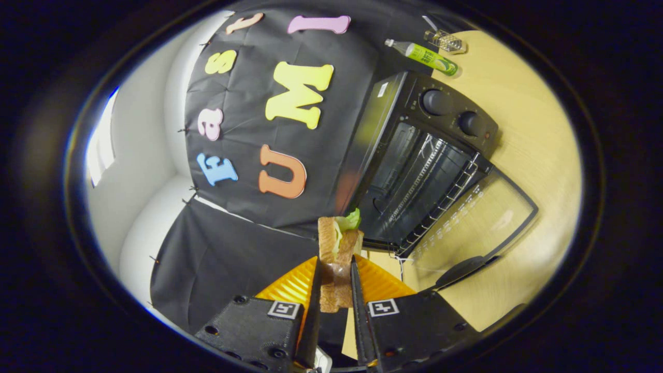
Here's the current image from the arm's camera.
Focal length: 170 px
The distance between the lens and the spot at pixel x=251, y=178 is 0.910 meters.
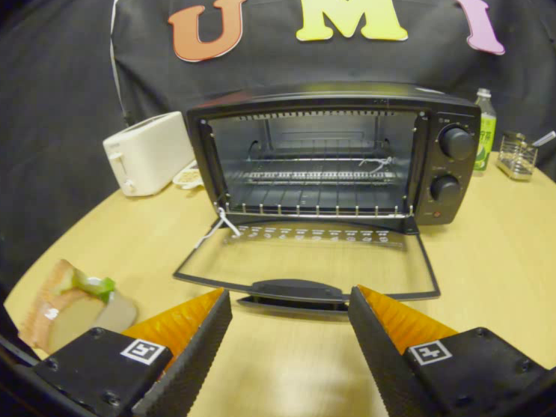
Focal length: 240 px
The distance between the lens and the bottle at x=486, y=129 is 0.311 meters.
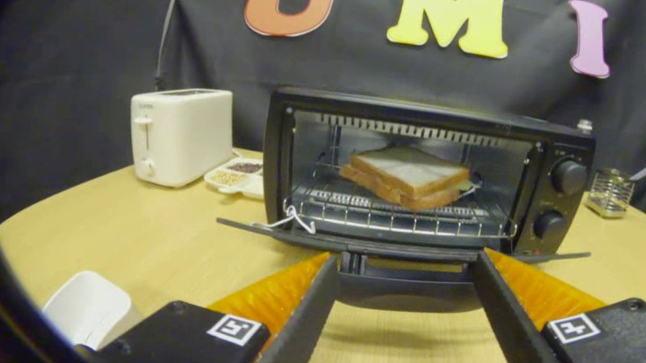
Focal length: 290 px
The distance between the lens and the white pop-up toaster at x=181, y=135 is 0.421 meters.
